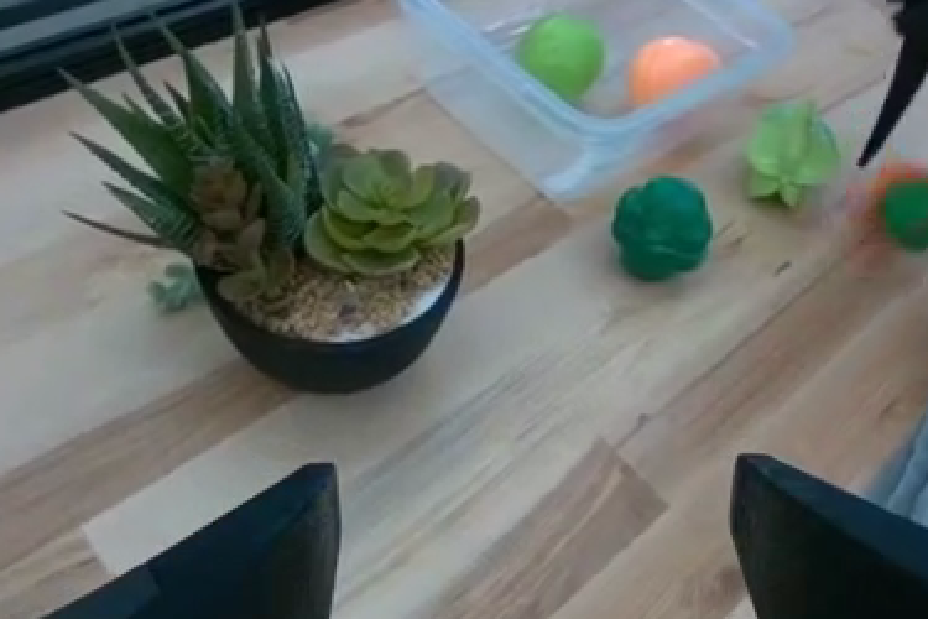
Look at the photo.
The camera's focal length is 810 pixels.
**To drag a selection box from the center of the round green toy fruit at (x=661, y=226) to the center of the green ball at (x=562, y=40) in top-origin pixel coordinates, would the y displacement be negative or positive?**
Negative

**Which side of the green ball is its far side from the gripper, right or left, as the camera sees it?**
Right

